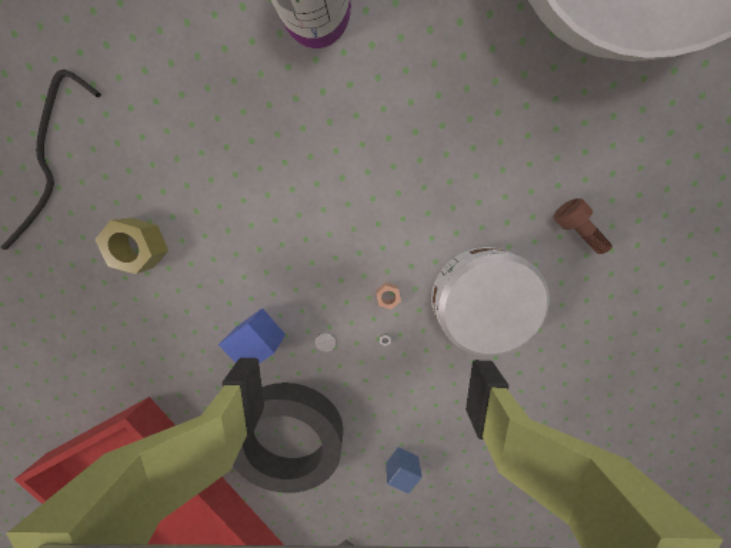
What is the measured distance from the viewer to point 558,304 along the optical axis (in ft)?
0.844

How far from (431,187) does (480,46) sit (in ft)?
0.327

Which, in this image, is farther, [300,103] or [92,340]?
[92,340]

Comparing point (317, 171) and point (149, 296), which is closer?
point (317, 171)

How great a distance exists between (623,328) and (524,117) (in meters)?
0.206

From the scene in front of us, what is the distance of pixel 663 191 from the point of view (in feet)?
0.755

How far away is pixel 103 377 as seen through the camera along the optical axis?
28.7 centimetres

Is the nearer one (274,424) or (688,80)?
(688,80)

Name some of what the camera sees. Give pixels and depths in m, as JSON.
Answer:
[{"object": "coin", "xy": [326, 341], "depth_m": 0.269}, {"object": "cube", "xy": [253, 338], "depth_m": 0.235}, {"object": "bolt", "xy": [580, 220], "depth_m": 0.215}, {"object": "nut", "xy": [389, 303], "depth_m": 0.252}, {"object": "can", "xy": [490, 300], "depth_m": 0.220}]

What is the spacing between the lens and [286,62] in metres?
0.210

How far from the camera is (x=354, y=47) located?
20.7cm

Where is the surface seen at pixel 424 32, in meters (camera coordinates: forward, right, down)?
(0.204, 0.041, -0.169)

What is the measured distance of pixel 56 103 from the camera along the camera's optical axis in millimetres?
220

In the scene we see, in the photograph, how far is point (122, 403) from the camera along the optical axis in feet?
0.966

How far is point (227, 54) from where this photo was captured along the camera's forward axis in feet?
0.688

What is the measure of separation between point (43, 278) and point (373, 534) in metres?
0.428

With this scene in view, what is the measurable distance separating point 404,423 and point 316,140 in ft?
0.901

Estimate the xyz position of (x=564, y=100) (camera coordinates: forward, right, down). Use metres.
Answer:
(0.214, 0.146, -0.127)
